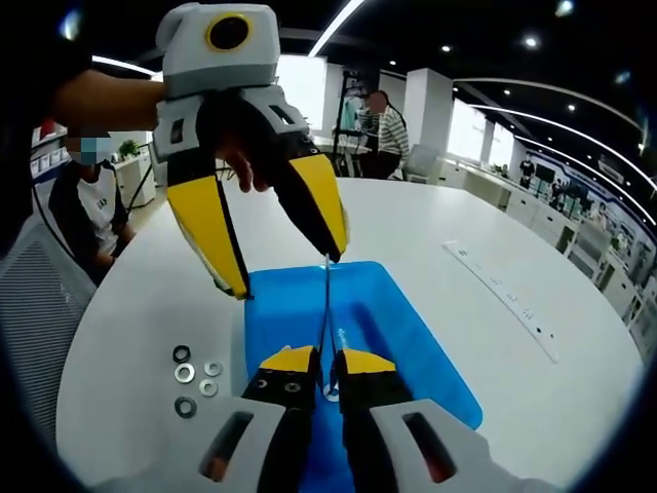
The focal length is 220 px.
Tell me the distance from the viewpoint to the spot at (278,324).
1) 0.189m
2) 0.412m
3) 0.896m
1

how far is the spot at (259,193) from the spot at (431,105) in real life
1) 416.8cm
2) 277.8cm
1

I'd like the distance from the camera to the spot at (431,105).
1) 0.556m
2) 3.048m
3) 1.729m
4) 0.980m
2

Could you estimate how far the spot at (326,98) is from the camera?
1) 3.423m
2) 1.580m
1

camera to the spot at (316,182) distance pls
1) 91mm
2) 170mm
1

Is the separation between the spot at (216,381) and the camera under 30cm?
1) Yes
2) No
1

